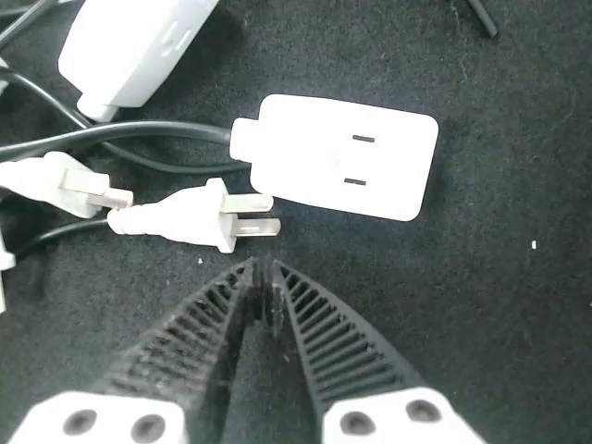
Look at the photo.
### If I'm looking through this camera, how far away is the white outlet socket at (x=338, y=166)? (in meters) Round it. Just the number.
0.11

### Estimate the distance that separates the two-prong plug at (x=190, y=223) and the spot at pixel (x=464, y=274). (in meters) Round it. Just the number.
0.08

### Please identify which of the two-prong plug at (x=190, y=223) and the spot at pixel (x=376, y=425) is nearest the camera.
spot at pixel (x=376, y=425)

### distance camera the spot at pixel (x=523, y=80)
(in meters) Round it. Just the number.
0.13

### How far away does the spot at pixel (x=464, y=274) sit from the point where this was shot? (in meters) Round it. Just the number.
0.13

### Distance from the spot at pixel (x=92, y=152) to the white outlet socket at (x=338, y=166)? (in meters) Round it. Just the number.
0.08

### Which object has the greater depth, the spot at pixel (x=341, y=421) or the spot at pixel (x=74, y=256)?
spot at pixel (x=74, y=256)

